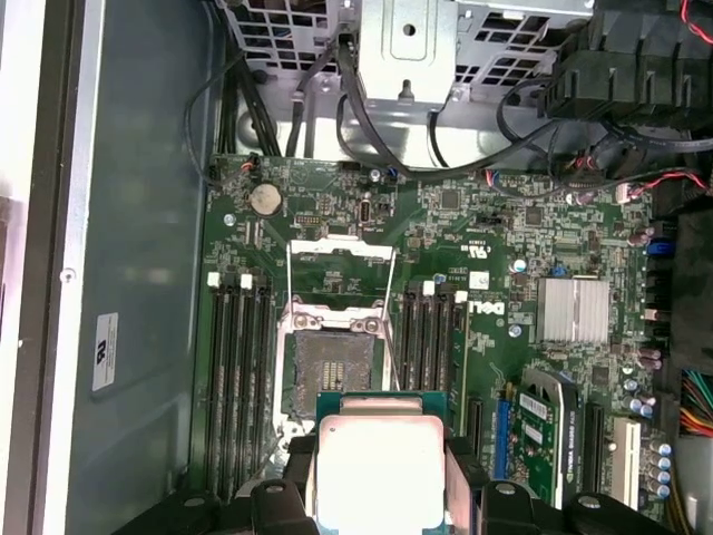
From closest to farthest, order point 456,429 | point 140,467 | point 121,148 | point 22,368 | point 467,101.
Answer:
point 22,368
point 121,148
point 140,467
point 456,429
point 467,101

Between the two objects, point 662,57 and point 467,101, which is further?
point 467,101

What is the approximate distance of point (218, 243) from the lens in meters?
0.292

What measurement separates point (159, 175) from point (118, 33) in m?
0.068

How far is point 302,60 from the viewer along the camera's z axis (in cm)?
29.0

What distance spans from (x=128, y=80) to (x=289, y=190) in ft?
0.410

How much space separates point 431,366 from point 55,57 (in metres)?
0.249

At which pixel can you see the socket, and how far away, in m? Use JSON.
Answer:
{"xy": [331, 366], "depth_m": 0.290}

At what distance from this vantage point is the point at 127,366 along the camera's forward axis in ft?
0.659

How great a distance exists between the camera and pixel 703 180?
0.867 feet

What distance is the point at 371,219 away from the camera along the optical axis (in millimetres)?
297

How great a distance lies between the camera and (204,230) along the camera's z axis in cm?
29.2

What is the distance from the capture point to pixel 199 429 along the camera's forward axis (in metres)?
0.287

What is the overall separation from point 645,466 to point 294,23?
363mm

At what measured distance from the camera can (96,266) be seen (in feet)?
0.556

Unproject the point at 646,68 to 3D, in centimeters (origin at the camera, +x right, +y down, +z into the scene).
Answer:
(15.4, -10.7, 23.0)

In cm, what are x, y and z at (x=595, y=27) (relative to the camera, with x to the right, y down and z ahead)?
(12.4, -12.6, 22.6)

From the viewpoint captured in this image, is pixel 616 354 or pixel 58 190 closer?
pixel 58 190
